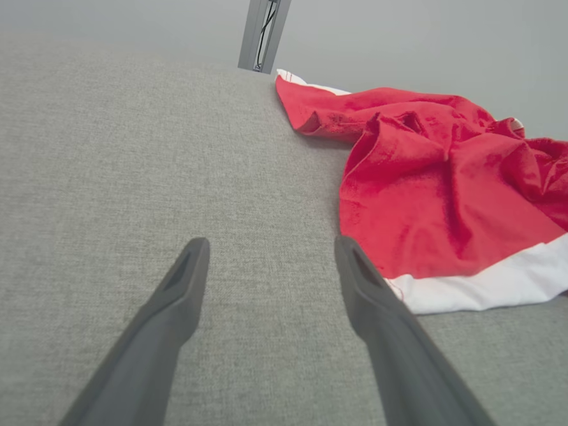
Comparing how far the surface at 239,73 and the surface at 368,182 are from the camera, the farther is the surface at 239,73.
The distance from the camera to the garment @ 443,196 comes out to 0.219 meters.
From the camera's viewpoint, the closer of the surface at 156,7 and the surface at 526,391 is the surface at 526,391.
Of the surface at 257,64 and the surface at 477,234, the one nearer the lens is the surface at 477,234.
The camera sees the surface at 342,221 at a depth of 0.180 meters.
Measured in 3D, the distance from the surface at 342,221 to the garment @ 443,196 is 0.088 meters.
